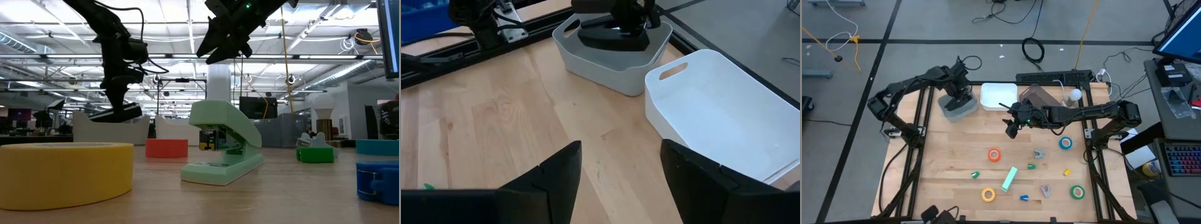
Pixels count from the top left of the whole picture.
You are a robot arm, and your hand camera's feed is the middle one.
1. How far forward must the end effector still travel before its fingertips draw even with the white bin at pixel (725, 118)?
21.7 centimetres
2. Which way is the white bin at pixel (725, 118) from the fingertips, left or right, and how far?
right by 20.0 centimetres
